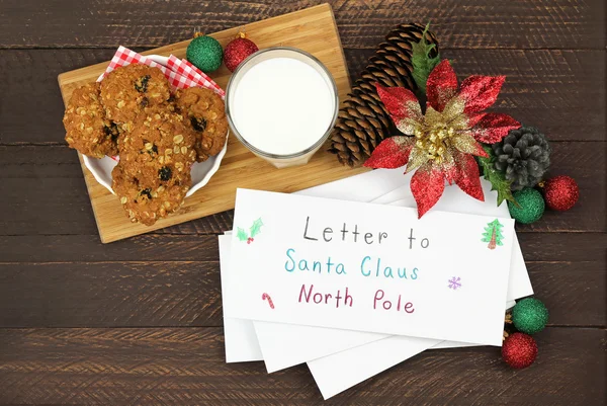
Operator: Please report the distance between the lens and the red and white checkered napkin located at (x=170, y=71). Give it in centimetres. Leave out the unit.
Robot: 75.8
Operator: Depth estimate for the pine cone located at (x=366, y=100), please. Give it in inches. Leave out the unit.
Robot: 29.1
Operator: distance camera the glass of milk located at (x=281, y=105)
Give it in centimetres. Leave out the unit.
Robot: 70.6
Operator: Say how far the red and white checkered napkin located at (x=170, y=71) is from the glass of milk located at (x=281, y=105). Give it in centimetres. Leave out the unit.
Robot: 11.4
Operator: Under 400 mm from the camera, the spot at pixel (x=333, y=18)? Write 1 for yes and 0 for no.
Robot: 0
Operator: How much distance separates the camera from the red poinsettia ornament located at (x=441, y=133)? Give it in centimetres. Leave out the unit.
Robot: 72.1
